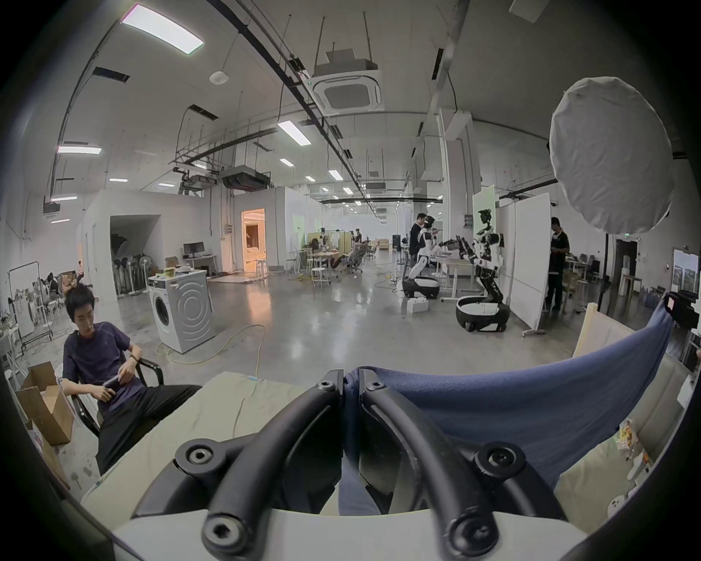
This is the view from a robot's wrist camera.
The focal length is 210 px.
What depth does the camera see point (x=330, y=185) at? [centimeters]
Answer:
721.5
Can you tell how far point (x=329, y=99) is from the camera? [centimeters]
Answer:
228.1
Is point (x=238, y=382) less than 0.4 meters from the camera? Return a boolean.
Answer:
False
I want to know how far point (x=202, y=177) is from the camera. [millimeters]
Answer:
5169
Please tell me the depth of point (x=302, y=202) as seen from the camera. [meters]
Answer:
7.263
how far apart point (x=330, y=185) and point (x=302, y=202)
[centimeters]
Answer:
121.7
